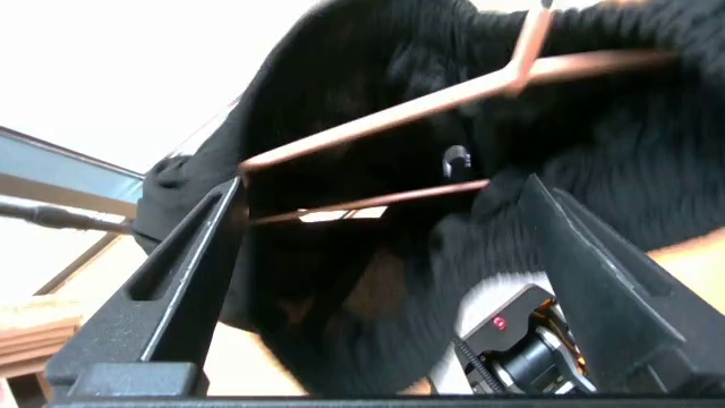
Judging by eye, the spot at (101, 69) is 92.8 centimeters from the camera.
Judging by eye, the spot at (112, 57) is 91.3 centimeters from the camera.
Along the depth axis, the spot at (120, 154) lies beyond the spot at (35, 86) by 34.6 centimeters.
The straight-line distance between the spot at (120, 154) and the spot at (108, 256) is 43.2 centimeters.
